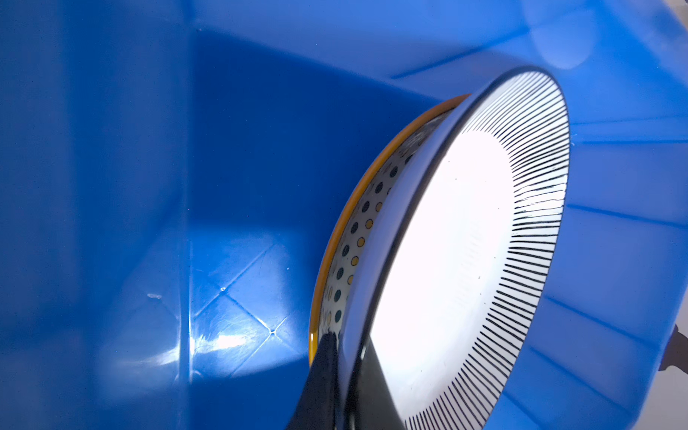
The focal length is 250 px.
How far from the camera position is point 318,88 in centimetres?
12.2

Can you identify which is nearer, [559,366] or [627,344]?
[627,344]

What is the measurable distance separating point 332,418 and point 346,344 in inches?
0.64

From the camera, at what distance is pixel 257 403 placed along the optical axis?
5.77 inches

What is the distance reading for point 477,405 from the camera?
184 millimetres

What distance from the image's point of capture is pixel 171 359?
0.398 ft

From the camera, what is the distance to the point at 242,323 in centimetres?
13.2

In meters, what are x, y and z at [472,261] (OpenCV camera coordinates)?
(0.086, 0.029, 0.171)

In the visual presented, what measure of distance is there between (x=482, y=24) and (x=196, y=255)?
0.453 feet

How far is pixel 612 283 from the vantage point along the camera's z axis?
0.773 ft

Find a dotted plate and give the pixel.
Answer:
(362, 224)

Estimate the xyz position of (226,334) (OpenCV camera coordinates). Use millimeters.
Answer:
(-60, 57, 129)

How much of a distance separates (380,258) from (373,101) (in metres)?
0.096

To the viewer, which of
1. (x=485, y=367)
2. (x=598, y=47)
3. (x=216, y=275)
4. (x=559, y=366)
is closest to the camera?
(x=598, y=47)

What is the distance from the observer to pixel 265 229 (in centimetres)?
12.6

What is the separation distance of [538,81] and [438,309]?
4.97 inches

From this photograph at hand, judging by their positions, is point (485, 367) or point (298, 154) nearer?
point (298, 154)

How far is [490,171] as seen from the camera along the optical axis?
14.8 cm
